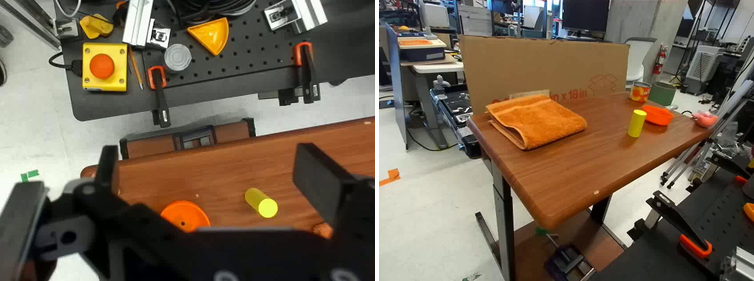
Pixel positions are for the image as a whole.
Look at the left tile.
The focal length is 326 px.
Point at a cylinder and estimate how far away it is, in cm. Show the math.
Position in the image: (262, 203)
Edge pixels: (245, 192), (276, 214)
Size in the image = sqrt((276 - 245)**2 + (214 - 192)**2) = 38 px
True size ~ 6.2 cm
Distance = focal length * true size / size in the image = 326 * 6.2 / 38 = 53.2 cm
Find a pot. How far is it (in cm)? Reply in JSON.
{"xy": [185, 215], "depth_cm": 56.0}
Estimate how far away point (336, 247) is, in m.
0.079
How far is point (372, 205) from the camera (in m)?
0.102
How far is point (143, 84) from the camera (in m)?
0.596
